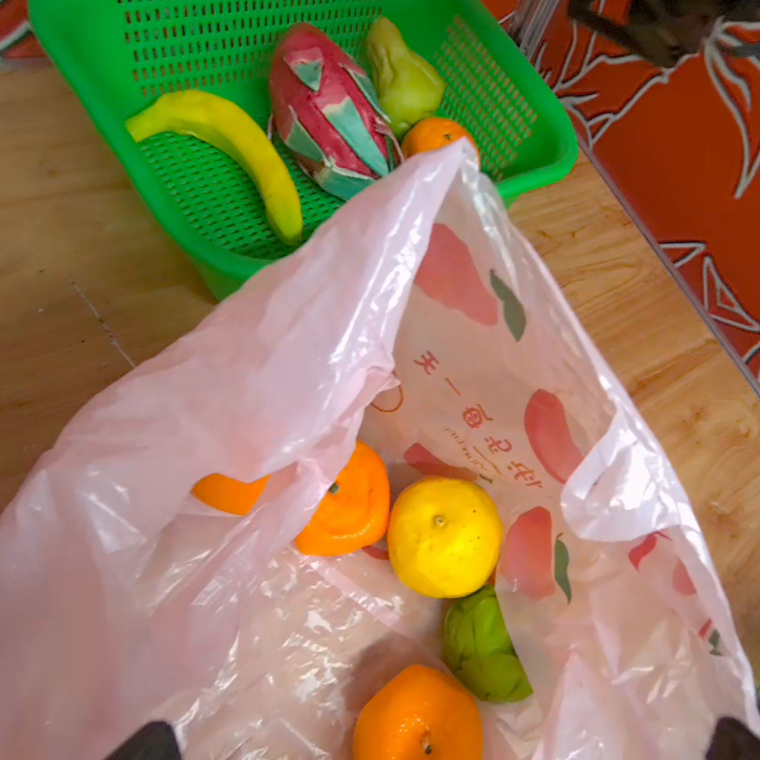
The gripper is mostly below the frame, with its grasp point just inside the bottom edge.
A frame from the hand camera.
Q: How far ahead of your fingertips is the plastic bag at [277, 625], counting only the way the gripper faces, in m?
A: 0.190
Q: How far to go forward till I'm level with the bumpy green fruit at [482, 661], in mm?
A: 172
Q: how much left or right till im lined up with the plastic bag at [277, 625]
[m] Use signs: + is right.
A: -0.099
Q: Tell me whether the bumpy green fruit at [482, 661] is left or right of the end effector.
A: right
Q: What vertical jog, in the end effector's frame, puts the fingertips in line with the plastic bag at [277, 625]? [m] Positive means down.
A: 0.157
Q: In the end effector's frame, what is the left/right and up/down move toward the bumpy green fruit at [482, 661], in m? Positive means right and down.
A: 0.030, 0.167
